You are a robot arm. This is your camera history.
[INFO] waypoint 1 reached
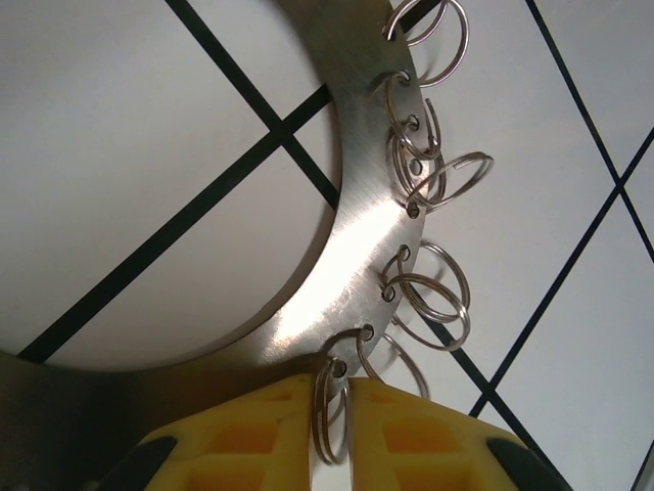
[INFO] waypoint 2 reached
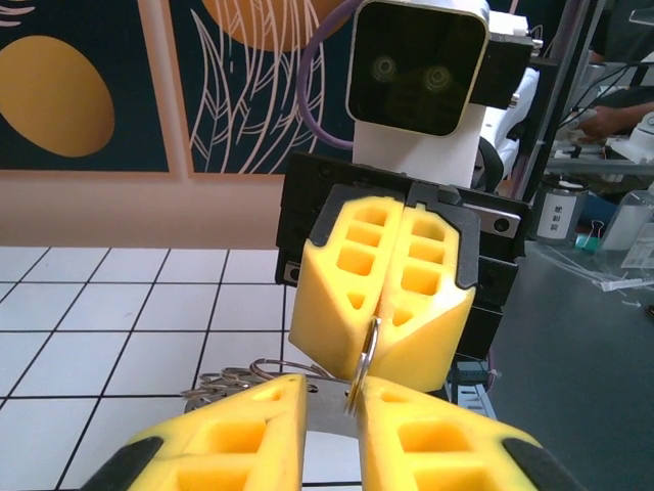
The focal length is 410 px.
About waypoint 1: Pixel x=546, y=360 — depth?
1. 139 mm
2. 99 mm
1
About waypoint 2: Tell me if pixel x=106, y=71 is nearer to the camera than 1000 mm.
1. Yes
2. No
1
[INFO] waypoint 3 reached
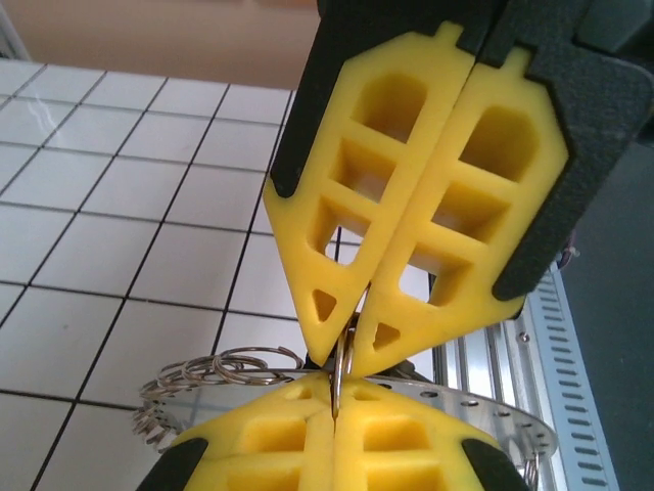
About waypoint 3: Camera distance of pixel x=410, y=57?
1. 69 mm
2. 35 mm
1
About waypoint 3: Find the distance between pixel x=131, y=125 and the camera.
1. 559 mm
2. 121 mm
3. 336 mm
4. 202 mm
1
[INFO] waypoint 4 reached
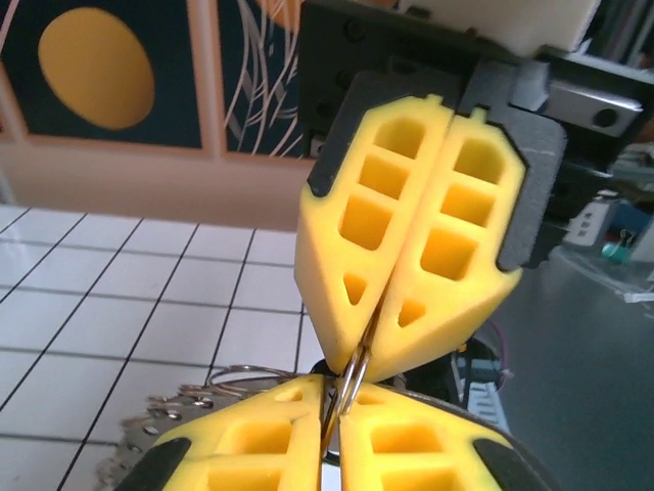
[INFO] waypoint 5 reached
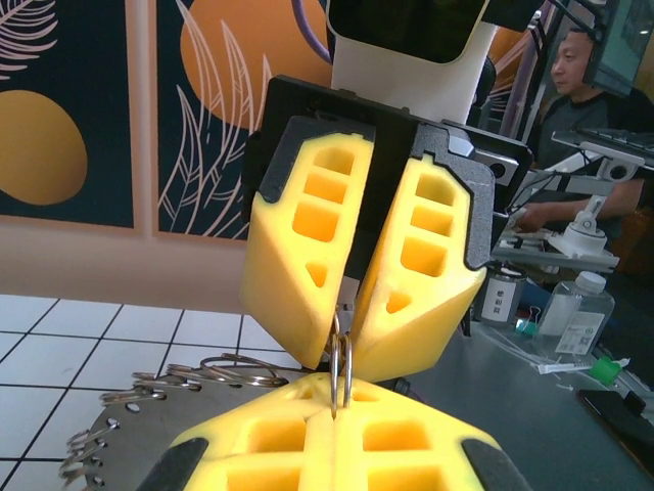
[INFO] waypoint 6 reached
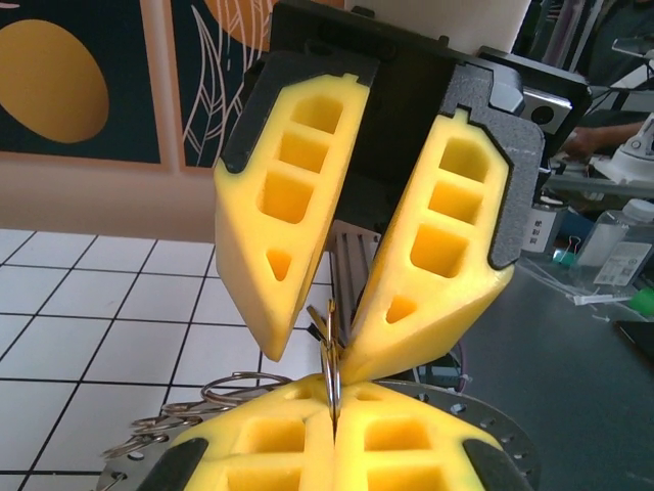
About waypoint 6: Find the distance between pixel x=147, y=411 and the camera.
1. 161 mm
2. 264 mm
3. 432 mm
3
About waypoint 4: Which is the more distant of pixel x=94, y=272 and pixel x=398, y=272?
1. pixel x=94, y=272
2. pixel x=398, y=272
1
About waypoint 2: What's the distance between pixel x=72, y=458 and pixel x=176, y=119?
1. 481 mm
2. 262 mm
1
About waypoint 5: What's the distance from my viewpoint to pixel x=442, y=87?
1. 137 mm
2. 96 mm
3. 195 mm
1
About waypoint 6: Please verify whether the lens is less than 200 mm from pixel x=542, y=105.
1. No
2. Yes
2
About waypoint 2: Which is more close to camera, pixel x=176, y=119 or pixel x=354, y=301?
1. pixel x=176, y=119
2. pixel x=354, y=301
2
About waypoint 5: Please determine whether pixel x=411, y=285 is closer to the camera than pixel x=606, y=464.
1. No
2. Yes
2
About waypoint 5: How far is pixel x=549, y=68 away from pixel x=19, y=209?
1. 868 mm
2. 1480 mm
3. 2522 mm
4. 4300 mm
1
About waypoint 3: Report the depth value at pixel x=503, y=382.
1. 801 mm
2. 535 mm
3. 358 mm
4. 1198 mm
3
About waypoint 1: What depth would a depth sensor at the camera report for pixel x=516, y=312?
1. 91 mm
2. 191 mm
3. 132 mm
3
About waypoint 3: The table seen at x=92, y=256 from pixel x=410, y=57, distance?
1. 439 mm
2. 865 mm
1
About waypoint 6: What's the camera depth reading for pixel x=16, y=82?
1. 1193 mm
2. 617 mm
2
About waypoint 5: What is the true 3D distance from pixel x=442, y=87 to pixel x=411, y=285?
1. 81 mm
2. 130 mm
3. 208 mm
1
